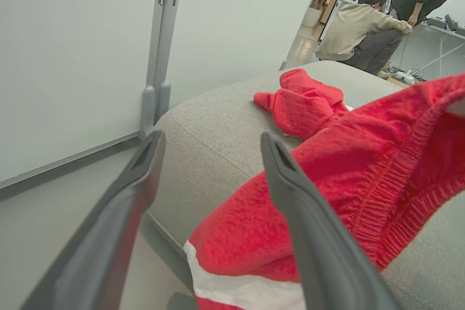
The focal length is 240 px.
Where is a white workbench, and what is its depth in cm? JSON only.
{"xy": [445, 31], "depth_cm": 236.4}
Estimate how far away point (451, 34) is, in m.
2.397
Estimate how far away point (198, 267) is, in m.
0.244
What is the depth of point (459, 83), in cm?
13.0
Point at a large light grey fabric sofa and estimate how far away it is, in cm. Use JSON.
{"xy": [215, 124], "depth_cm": 41.3}
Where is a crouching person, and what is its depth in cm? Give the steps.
Location: (357, 31)
Edges: (337, 13), (391, 55)
Apparent size = √((391 − 337)² + (55 − 13)²) = 68 px
Actual size ≈ 54.1 cm
Depth = focal length × actual size ÷ apparent size = 240 × 54.1 ÷ 68 = 190.9 cm
